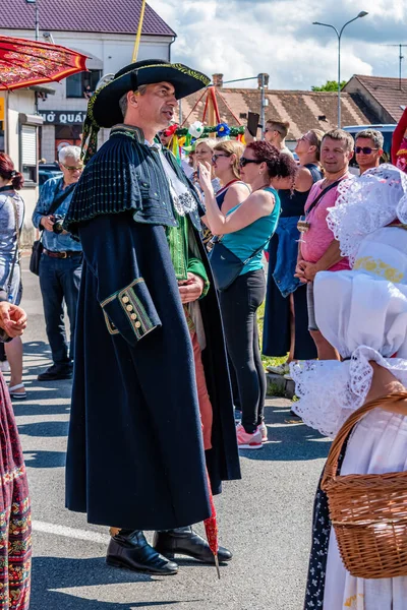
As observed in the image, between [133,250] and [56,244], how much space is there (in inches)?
164

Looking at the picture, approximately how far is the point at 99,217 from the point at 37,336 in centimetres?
641

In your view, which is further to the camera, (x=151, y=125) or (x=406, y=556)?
(x=151, y=125)

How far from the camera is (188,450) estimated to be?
3.46 meters

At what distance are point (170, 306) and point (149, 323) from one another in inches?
5.8

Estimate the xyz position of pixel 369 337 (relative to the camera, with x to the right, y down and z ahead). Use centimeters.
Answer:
(44, 8, 235)

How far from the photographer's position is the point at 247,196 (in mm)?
5582

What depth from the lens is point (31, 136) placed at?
2209 centimetres

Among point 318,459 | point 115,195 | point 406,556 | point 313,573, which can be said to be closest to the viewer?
point 406,556

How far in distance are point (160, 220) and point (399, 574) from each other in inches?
70.4

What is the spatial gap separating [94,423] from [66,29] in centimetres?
4306

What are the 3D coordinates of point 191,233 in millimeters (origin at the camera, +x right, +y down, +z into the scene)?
(-51, -315, 3908)

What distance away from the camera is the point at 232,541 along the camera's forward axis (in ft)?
13.6

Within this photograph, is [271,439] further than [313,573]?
Yes

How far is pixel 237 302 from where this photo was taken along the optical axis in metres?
5.37

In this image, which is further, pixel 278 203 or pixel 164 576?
pixel 278 203

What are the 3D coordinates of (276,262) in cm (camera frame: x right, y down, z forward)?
(58, -33, 704)

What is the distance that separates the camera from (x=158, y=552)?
384 cm

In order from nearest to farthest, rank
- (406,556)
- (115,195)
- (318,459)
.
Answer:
(406,556) → (115,195) → (318,459)

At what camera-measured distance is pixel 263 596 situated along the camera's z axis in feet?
11.7

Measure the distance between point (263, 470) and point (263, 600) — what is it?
64.6 inches

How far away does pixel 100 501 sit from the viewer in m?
3.53

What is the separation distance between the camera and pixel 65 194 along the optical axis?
7.48 metres
